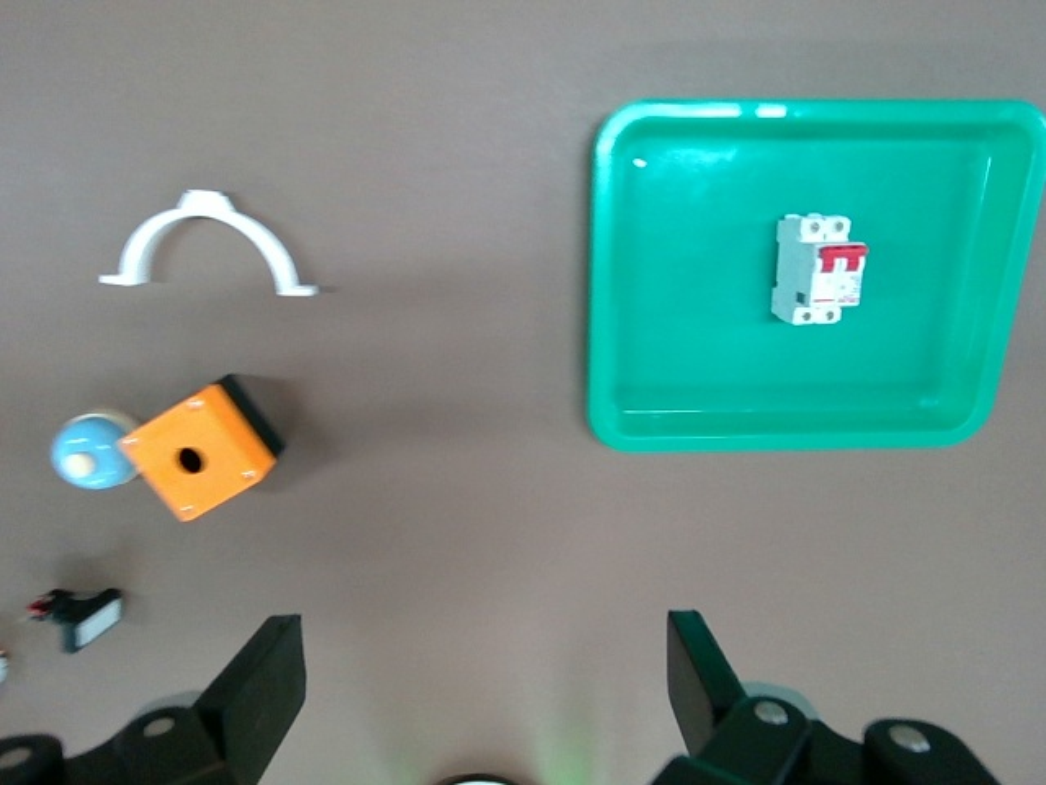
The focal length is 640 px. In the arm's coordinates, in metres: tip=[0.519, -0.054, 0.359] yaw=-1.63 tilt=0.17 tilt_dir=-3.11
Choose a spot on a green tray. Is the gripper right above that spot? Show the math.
Green tray: pixel (695, 368)
Spot straight below the gripper: (501, 342)
Error right in the image ≈ 0.160 m
Error up in the image ≈ -0.024 m
Image right, in the arm's axes = (cos(yaw), sin(yaw)) = (cos(-1.63), sin(-1.63)) = (-0.059, -0.998)
Image up, in the arm's axes = (-sin(yaw), cos(yaw)) = (0.998, -0.059)
Move = error right × image right + error up × image up = 0.160 × (-0.059, -0.998) + (-0.024) × (0.998, -0.059) = (-0.033, -0.158) m
Goal = tip + move = (0.519, -0.054) + (-0.033, -0.158) = (0.486, -0.212) m
Distance to move = √((-0.033)² + (-0.158)²) = 0.161 m
Lined up (within 0.02 m)? 0.161 ≥ 0.02, so no
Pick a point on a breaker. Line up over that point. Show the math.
Breaker: pixel (819, 257)
Spot straight below the gripper: (501, 342)
Error right in the image ≈ 0.222 m
Error up in the image ≈ 0.070 m
Image right, in the arm's axes = (cos(yaw), sin(yaw)) = (cos(-1.63), sin(-1.63)) = (-0.059, -0.998)
Image up, in the arm's axes = (-sin(yaw), cos(yaw)) = (0.998, -0.059)
Move = error right × image right + error up × image up = 0.222 × (-0.059, -0.998) + 0.070 × (0.998, -0.059) = (0.057, -0.226) m
Goal = tip + move = (0.519, -0.054) + (0.057, -0.226) = (0.576, -0.280) m
Distance to move = √(0.057² + (-0.226)²) = 0.233 m
Already lined up (within 0.02 m)? 0.233 ≥ 0.02, so no
